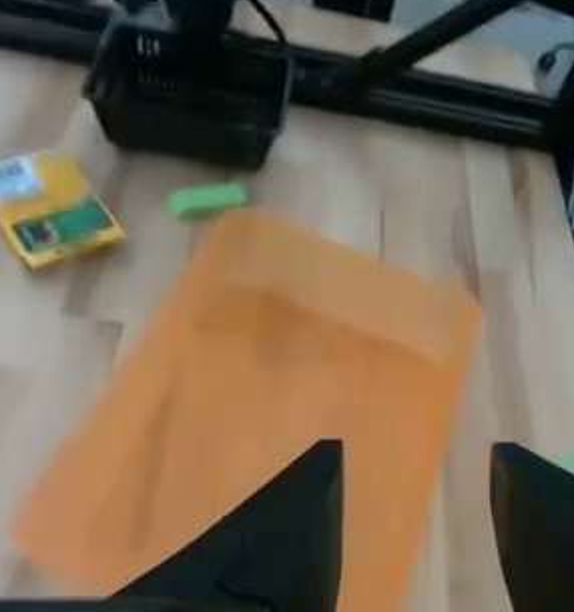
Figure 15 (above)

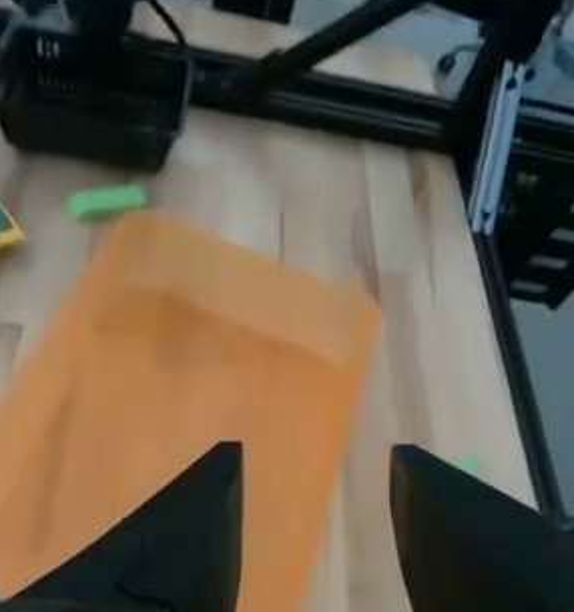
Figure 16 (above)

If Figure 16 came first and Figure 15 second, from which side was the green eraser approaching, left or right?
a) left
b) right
a
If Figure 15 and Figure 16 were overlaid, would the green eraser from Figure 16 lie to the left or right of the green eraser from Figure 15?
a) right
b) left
b
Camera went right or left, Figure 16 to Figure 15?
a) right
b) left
b
